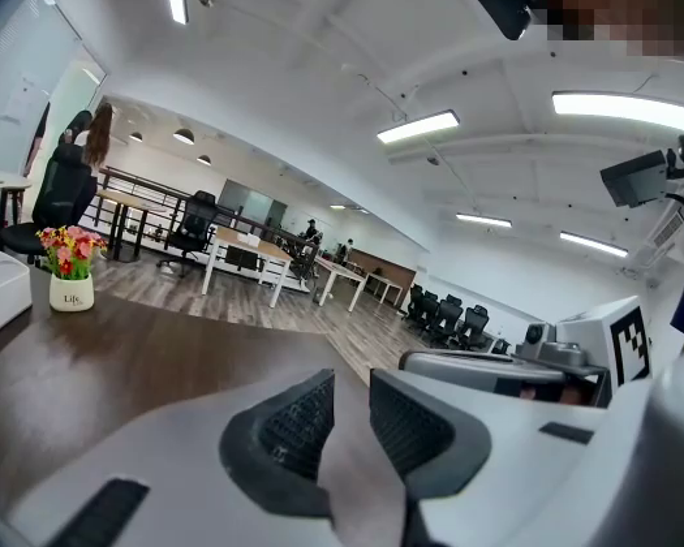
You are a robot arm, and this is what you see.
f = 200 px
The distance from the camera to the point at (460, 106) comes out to 1.94 metres.
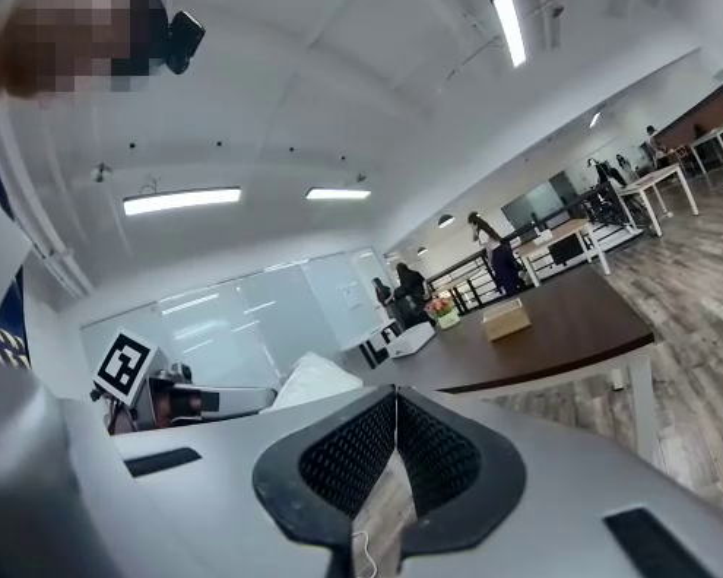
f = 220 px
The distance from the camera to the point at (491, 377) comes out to 0.49 metres.
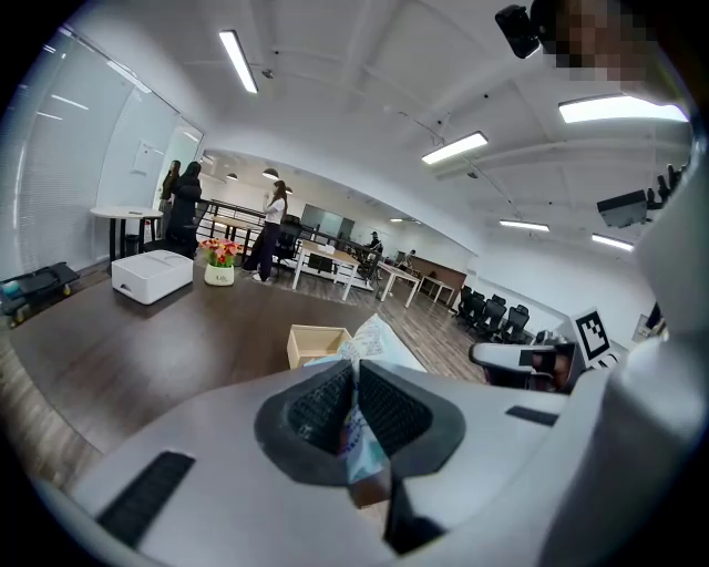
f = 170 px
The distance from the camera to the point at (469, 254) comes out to 5.06 metres.
